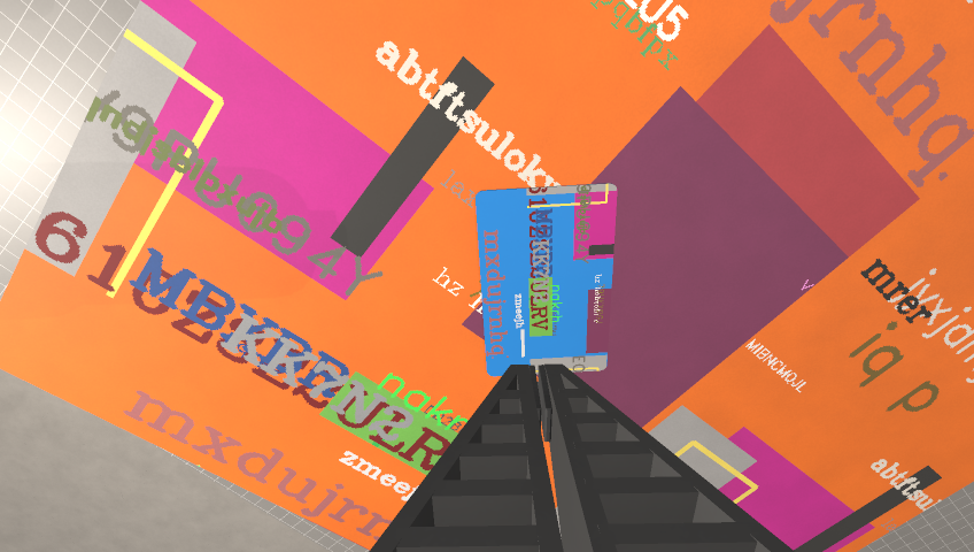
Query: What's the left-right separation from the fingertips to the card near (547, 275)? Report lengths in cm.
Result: right: 1.4 cm
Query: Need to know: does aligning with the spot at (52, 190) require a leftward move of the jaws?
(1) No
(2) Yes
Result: 2
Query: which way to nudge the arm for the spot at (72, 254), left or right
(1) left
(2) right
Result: 1
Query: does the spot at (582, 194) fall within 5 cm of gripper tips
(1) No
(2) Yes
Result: 1
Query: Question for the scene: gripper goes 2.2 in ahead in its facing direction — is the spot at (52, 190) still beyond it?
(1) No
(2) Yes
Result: 2
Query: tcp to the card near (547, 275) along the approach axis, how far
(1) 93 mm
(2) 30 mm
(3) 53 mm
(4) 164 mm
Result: 1
